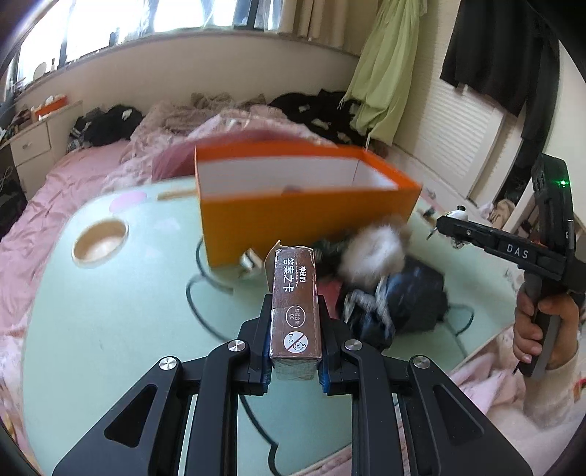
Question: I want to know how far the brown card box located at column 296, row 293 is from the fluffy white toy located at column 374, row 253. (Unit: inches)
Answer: Roughly 3.9 inches in a straight line.

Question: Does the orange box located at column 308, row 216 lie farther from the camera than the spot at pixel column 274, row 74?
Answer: no

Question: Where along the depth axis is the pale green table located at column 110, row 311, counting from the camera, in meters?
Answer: Around 0.132 meters.

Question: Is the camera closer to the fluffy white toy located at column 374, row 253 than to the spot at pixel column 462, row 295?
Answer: yes

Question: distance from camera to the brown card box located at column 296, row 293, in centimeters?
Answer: Somewhere near 8.9 centimeters.

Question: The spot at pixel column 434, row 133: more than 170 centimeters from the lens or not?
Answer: no

